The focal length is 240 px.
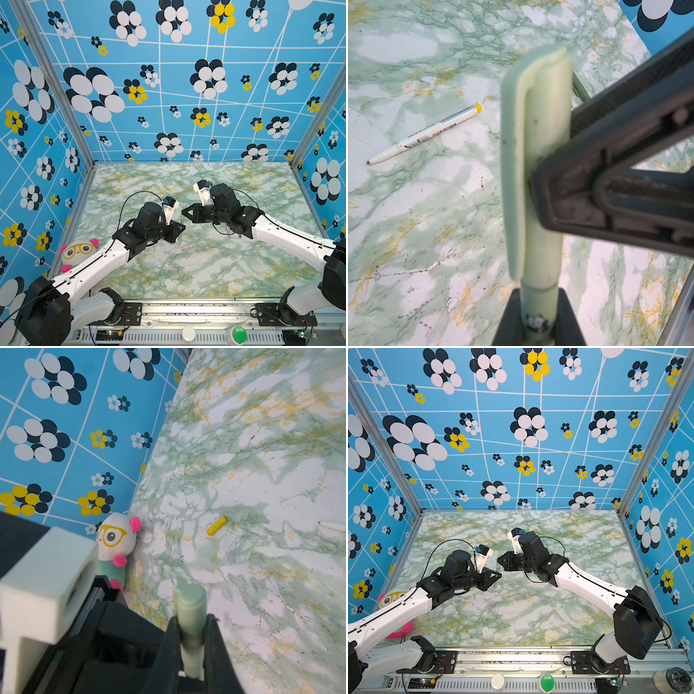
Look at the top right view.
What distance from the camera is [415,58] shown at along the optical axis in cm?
28.1

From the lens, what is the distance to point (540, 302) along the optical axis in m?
0.067

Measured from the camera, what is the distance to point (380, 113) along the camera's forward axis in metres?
0.244

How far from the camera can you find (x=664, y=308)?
0.317 metres

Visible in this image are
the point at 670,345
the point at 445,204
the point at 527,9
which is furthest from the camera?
the point at 527,9

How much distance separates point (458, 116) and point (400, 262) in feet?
0.489

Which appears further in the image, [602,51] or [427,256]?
[602,51]

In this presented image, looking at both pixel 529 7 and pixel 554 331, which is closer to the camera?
pixel 554 331

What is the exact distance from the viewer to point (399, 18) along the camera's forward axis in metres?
0.288

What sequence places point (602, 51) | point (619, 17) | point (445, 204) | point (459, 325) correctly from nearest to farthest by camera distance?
point (459, 325), point (445, 204), point (602, 51), point (619, 17)

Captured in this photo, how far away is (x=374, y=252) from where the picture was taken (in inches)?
8.11

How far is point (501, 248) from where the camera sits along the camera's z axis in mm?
251

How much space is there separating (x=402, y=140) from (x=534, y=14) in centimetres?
31.9

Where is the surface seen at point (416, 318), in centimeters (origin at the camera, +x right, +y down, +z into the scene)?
(-8.5, 11.2, 20.4)

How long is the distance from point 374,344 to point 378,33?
11.22 inches

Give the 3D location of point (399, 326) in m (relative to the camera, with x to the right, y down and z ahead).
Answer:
(-0.096, 0.114, 0.197)

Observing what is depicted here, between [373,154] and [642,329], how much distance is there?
35.8cm

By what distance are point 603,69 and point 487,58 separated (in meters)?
0.238

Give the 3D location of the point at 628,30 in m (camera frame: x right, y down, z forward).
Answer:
(0.259, -0.321, 0.550)

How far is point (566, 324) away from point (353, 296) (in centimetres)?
19.0

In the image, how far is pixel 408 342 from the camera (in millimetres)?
197

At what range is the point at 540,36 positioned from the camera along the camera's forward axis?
0.393m

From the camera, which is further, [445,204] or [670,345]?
[670,345]
